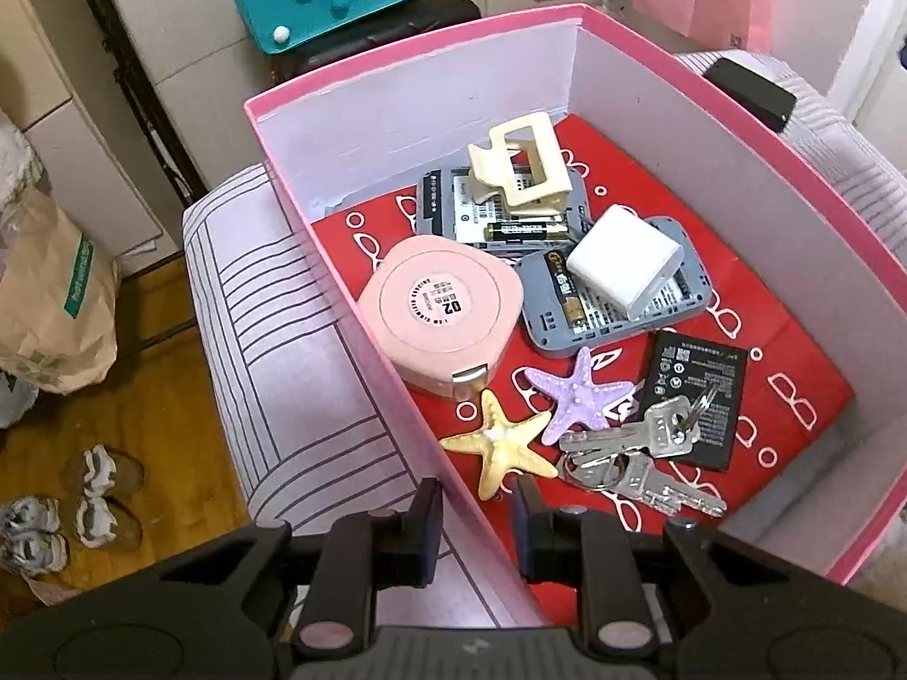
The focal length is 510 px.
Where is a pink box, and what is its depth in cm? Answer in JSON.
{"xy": [365, 122], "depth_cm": 25.0}
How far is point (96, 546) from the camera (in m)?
0.802
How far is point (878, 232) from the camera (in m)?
0.319
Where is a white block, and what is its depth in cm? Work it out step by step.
Pixel: (627, 261)
Edge pixels: (589, 231), (661, 287)
Apparent size = √((661 - 589)² + (287 - 231)²) = 91 px
Physical size ≈ 4.5 cm
Depth = focal length · physical size / apparent size = 510 · 4.5 / 91 = 25.2 cm
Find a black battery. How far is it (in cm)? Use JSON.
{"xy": [683, 365], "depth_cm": 23.2}
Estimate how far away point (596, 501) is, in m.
0.215
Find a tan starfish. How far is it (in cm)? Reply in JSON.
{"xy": [501, 442], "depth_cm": 22.5}
